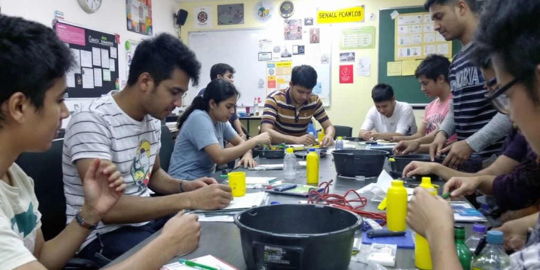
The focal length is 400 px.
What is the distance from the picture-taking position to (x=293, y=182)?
1.79 metres

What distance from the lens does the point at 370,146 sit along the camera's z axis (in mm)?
2947

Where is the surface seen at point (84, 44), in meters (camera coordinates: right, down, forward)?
(-1.69, -0.83, 3.61)

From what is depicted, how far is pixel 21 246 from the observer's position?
0.75 meters

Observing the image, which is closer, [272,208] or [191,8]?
[272,208]

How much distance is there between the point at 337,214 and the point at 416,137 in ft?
9.24

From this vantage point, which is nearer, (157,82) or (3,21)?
(3,21)

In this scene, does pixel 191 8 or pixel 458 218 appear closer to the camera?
pixel 458 218

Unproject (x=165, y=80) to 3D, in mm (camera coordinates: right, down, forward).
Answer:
(-427, -224, 1625)

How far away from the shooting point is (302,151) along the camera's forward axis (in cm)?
261

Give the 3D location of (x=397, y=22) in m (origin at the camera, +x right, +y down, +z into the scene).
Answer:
(1.60, -1.42, 4.99)

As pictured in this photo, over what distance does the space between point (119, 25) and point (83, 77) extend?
86 cm

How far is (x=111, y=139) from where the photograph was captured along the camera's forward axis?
1479 millimetres

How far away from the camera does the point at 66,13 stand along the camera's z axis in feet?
11.2

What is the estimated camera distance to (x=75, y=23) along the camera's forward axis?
350 centimetres

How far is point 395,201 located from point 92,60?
3417mm

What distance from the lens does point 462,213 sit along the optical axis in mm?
1246

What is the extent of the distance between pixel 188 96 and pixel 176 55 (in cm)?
409

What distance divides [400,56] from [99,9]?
352 centimetres

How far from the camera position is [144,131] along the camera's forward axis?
165cm

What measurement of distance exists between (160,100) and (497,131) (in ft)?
5.18

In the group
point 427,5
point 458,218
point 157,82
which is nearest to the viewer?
point 458,218

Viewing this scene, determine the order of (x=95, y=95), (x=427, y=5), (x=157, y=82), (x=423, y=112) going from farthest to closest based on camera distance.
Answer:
1. (x=423, y=112)
2. (x=95, y=95)
3. (x=427, y=5)
4. (x=157, y=82)
